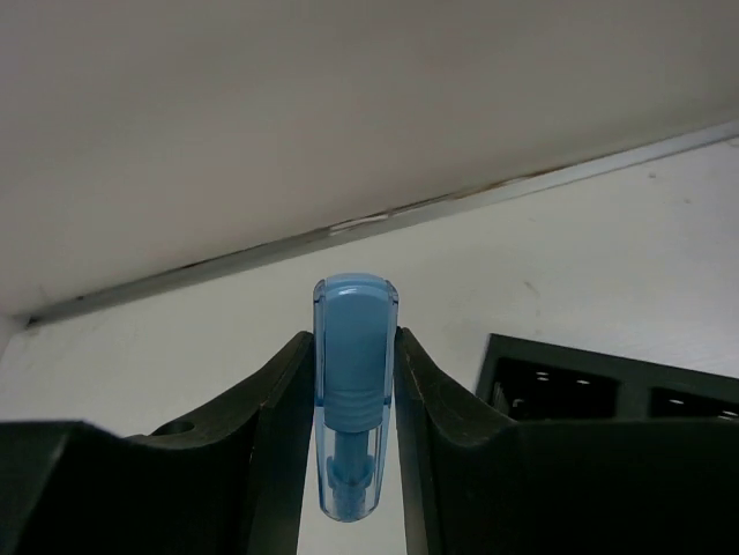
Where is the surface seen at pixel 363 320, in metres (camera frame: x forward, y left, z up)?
(0.135, 0.003, -0.012)

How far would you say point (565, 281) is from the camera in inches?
17.77

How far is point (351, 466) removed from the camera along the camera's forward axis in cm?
14.7

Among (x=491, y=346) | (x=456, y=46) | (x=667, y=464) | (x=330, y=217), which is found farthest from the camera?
(x=330, y=217)

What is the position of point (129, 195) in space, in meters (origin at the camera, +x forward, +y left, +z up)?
(0.582, 0.311, 0.109)

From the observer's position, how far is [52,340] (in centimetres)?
73.7

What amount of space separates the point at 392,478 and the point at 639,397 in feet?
0.790

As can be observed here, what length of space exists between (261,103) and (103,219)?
305 mm

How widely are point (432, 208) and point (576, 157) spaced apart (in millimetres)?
177

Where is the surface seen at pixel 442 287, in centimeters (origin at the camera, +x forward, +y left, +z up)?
(50.3, -7.8, -0.7)

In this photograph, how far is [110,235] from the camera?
645 millimetres

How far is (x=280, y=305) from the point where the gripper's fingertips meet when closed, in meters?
0.448

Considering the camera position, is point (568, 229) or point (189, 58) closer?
point (189, 58)

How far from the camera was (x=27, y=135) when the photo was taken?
0.500 meters

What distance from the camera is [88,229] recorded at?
2.081ft

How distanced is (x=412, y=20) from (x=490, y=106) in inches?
4.95

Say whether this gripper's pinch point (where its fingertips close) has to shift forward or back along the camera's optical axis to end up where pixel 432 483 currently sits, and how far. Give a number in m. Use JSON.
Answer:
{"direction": "back", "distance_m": 0.101}

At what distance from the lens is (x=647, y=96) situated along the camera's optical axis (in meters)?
0.470

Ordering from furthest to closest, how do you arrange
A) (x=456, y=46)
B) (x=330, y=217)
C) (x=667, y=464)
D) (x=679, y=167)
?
(x=330, y=217) → (x=679, y=167) → (x=456, y=46) → (x=667, y=464)

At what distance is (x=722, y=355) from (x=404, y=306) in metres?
0.288

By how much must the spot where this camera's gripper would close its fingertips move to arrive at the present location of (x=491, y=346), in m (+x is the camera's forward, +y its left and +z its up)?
(0.165, -0.088, -0.026)

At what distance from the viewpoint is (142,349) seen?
642 millimetres

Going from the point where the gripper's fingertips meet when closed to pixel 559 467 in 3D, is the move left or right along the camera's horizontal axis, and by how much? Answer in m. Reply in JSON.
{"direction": "right", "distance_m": 0.018}

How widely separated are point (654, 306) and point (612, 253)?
0.066 m

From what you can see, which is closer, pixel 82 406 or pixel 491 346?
pixel 491 346

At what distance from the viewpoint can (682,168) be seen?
18.13 inches

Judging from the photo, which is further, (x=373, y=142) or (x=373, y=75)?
(x=373, y=142)
